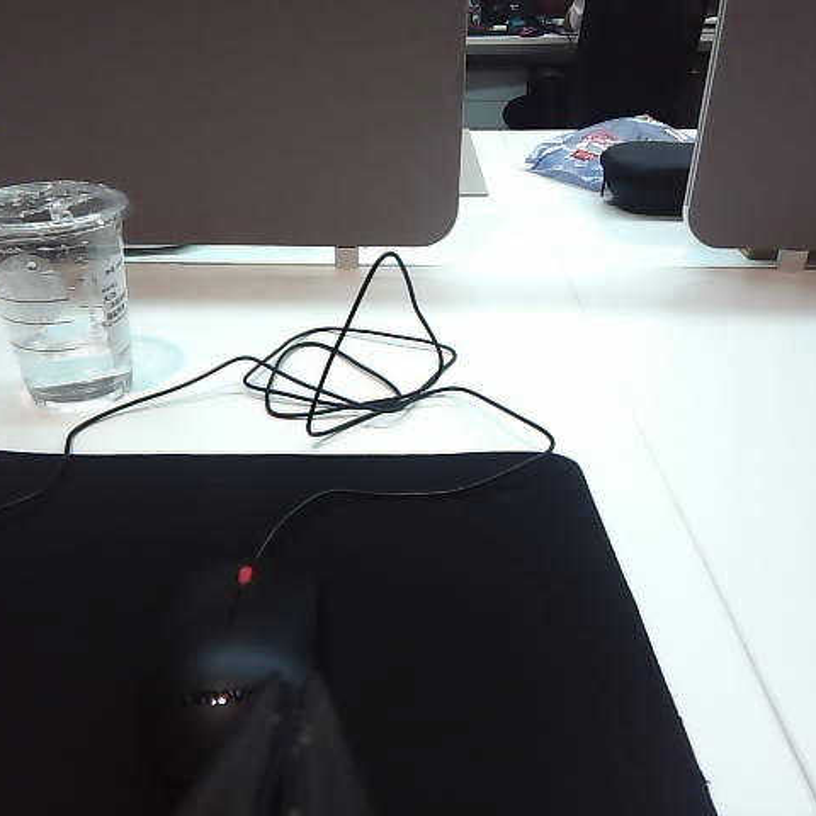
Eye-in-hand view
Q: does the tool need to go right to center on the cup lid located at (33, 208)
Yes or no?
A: no
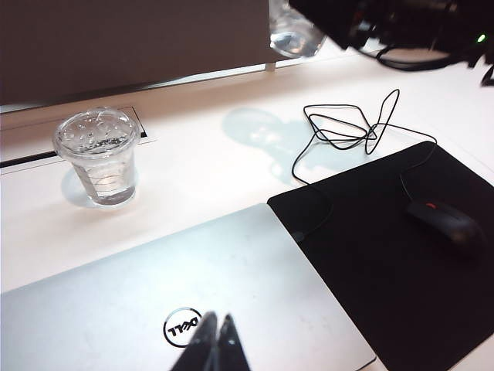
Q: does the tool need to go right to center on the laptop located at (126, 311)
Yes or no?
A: no
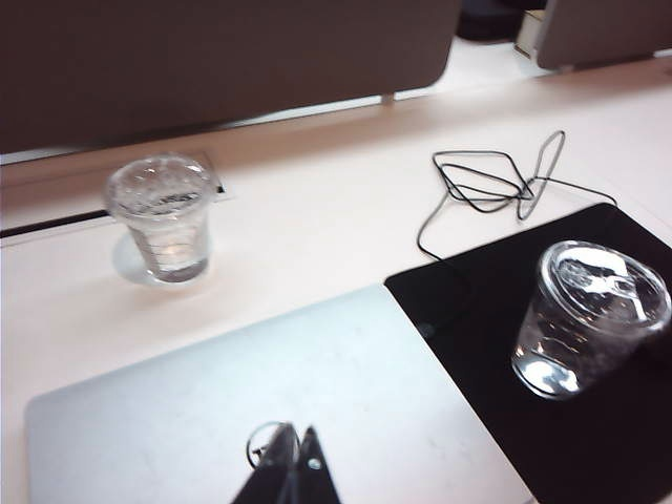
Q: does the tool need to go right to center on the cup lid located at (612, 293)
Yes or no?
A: yes
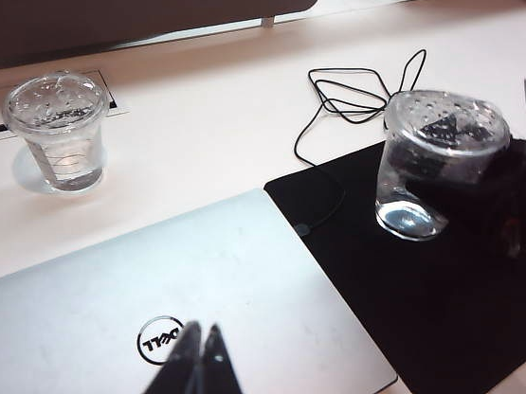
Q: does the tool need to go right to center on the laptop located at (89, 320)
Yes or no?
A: no
